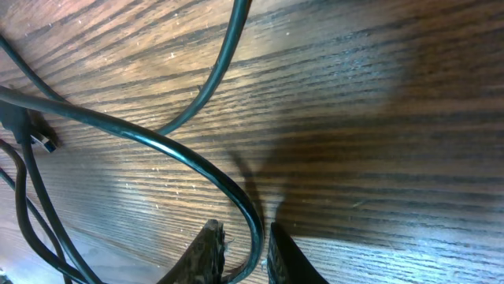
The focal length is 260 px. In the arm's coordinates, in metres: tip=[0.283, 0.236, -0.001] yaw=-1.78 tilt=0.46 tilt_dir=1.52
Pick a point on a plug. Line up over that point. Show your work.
Plug: pixel (43, 142)
Going straight down, the gripper lands at: (251, 231)
Gap right in the image ≈ -0.143 m
Gap up in the image ≈ 0.001 m
Image right, in the arm's axes = (cos(yaw), sin(yaw)) = (cos(-1.78), sin(-1.78)) = (-0.208, -0.978)
Image up, in the arm's axes = (-sin(yaw), cos(yaw)) = (0.978, -0.208)
Move = gap right × image right + gap up × image up = -0.143 × (-0.208, -0.978) + 0.001 × (0.978, -0.208) = (0.031, 0.140) m
Target = tip + move = (0.283, 0.236) + (0.031, 0.140) = (0.314, 0.376) m
Distance to move = √(0.031² + 0.140²) = 0.143 m
Lined up already (within 0.02 m)? 0.143 ≥ 0.02, so no
